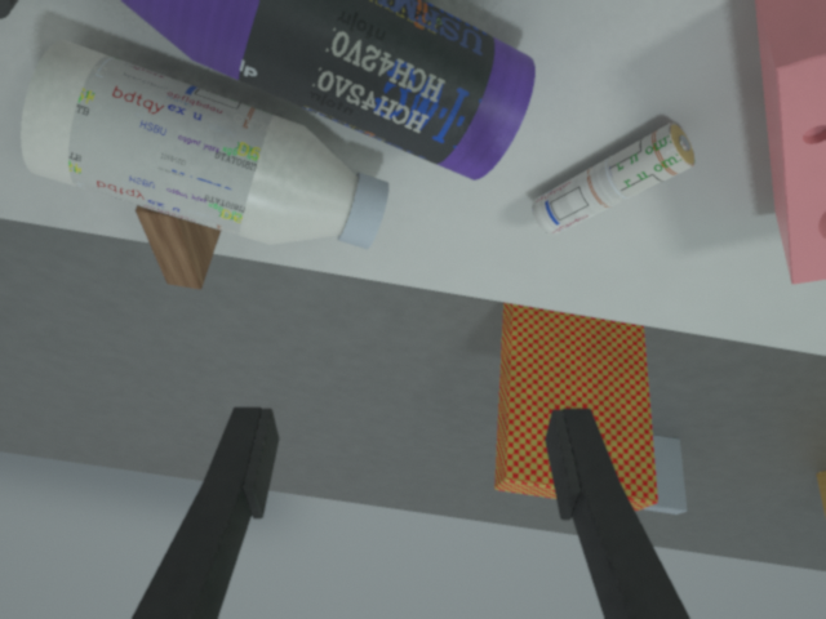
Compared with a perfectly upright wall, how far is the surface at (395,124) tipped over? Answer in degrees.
approximately 89 deg

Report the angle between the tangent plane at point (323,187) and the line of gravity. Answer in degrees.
approximately 23 deg

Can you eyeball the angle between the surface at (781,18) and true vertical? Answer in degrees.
approximately 0 deg

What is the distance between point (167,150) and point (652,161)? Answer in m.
approximately 0.18 m

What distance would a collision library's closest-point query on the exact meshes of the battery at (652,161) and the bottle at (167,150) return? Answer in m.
approximately 0.06 m

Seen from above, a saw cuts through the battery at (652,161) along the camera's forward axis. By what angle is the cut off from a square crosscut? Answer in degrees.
approximately 50 deg

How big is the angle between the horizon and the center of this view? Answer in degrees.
approximately 29 deg

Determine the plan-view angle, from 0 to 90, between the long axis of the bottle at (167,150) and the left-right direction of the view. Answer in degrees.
approximately 21 deg

